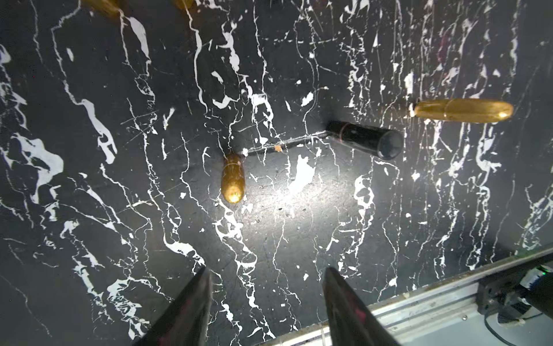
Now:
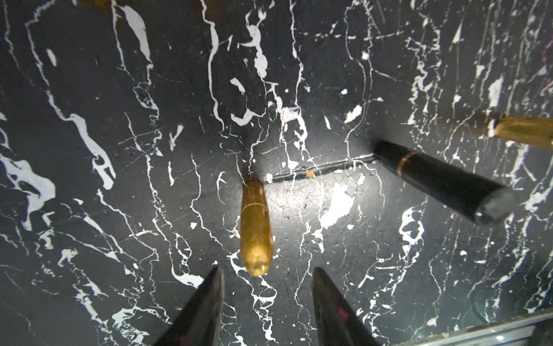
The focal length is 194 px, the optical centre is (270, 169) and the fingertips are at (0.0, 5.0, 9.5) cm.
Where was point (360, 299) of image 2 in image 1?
[329, 262]
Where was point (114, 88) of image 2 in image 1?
[119, 79]
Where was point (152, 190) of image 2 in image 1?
[148, 164]
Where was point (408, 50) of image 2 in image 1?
[342, 51]
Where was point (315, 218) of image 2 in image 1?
[284, 187]
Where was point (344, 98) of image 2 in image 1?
[299, 87]
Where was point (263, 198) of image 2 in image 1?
[239, 163]
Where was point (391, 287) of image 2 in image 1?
[354, 249]
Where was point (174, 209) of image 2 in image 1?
[166, 180]
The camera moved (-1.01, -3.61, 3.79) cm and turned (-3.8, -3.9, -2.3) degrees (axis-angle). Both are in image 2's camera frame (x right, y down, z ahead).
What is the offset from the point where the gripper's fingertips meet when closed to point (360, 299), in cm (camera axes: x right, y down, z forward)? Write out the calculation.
Match in image 1: (329, 262)
Lens distortion: small
Corrected for the turn = (329, 262) rotated by (3.8, 3.9, 2.3) degrees = (338, 251)
Disparity in y = 251 - 299 = -48 px
Pixels from centre = 251 - 169 = 82 px
Depth = (focal length · move down - pixels from centre · move ahead) / disparity = (194 · (-3.61) - 82 · 3.79) / (-48) = (-700.34 - 310.78) / (-48) = -1011.12 / (-48) = 21.1 cm
Right of the camera ≈ 9.8 cm
Down from the camera ≈ 13.4 cm
From the fingertips = (right, down, depth) - fingertips = (9.8, 13.4, 21.1) - (0.0, 5.0, 9.5) = (9.8, 8.4, 11.6) cm
Would the fingertips close on that exact spot? no
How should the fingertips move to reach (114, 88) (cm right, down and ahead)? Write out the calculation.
Match in image 1: (119, 79)
Lens distortion: small, but non-square pixels can throw off triangulation
Depth by eye ≈ 12.3 cm
Right of the camera ≈ -9.9 cm
Down from the camera ≈ -4.8 cm
From the fingertips = (right, down, depth) - fingertips = (-9.9, -4.8, 12.3) - (0.0, 5.0, 9.5) = (-9.9, -9.8, 2.8) cm
Would the fingertips close on that exact spot? no
